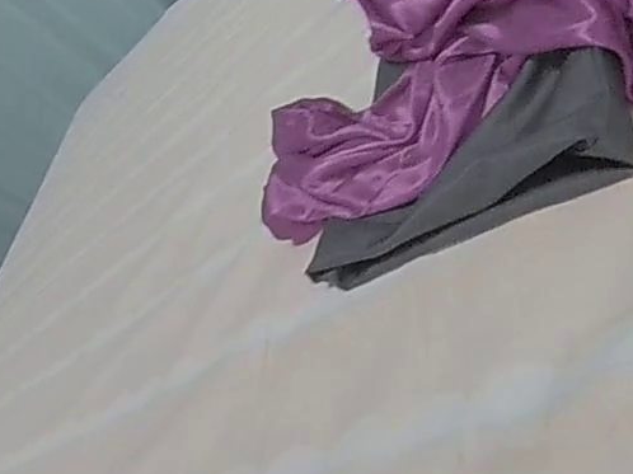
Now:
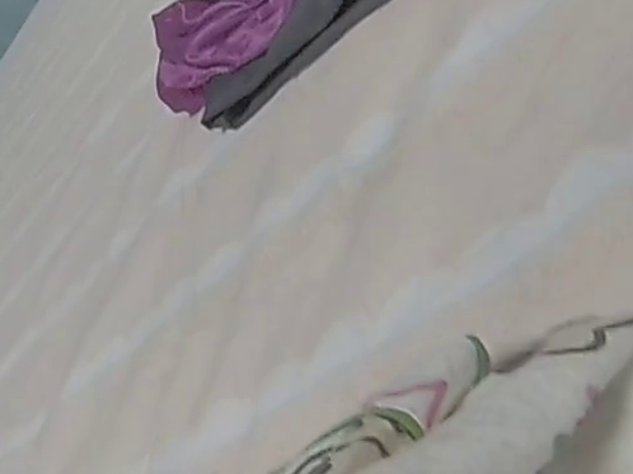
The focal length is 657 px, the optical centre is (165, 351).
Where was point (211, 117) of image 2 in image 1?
[319, 269]
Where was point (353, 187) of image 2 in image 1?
[481, 456]
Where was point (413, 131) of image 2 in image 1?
[576, 414]
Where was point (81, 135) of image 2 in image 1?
[170, 208]
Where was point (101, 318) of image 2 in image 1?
[145, 458]
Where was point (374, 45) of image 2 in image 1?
[544, 256]
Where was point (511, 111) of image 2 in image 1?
out of view
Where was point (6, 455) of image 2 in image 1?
out of view
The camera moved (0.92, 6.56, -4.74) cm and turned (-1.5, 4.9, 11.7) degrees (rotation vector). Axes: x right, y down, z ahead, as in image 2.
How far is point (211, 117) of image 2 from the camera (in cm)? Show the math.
Match in image 1: (319, 269)
Lens distortion: too large to triangulate
Depth by eye: about 30.9 cm
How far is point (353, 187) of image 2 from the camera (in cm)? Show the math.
Match in image 1: (481, 456)
Lens distortion: too large to triangulate
Depth by eye: about 22.4 cm
